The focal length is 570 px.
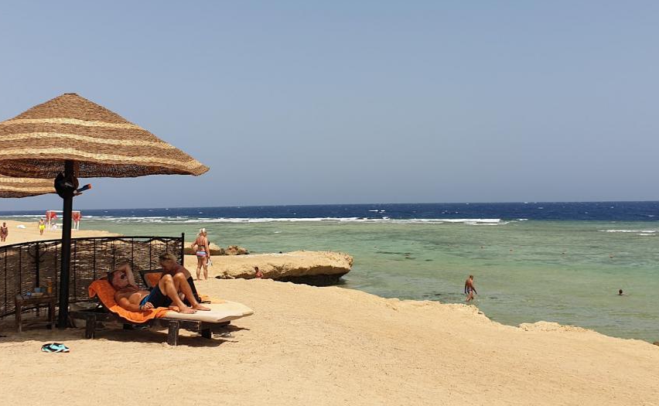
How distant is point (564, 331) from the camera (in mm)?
11879

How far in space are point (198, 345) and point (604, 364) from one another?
6331 mm

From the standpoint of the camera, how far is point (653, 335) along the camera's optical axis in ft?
43.2

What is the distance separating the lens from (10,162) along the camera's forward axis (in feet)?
27.5

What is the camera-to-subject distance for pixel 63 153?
757 centimetres

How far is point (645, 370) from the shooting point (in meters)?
8.78

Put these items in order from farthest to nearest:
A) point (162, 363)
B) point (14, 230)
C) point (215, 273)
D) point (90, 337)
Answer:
point (14, 230), point (215, 273), point (90, 337), point (162, 363)

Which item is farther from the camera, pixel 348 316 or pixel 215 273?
pixel 215 273

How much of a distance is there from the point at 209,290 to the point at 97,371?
6.48 metres

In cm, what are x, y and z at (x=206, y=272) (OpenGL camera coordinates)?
(-342, -195, -1635)

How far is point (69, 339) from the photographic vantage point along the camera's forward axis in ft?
26.8

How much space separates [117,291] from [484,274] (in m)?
18.9

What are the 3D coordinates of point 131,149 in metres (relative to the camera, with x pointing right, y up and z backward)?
(-2.76, 0.75, -8.26)

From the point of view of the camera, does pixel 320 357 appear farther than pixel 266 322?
No

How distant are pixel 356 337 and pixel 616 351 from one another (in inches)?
189

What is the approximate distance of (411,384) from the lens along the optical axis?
22.9ft

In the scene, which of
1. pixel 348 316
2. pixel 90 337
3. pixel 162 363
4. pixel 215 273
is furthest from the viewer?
pixel 215 273

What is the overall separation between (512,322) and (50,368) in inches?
442

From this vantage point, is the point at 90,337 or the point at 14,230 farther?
the point at 14,230

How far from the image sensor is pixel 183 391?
5930mm

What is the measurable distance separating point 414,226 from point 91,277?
62.0 m

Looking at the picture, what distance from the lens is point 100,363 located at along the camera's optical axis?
686 cm

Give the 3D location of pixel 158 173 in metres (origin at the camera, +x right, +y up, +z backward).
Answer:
(-2.89, 0.50, -10.00)
